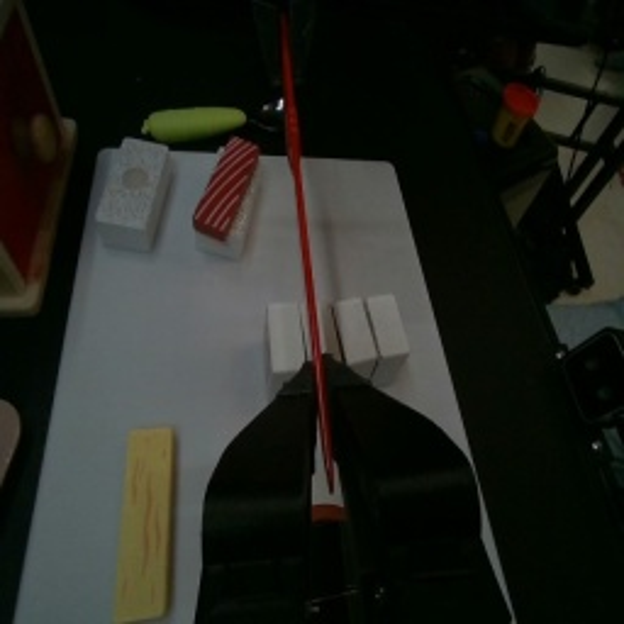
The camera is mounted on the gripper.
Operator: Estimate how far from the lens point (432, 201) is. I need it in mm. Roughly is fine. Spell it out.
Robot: three hundred seventy-one millimetres
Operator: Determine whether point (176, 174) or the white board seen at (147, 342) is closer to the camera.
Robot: the white board seen at (147, 342)
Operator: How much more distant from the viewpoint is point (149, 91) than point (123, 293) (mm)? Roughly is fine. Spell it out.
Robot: ninety-six millimetres
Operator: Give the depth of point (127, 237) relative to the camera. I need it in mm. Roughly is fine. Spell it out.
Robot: two hundred eighty-one millimetres
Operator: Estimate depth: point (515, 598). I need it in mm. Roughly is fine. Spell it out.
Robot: two hundred thirty-six millimetres
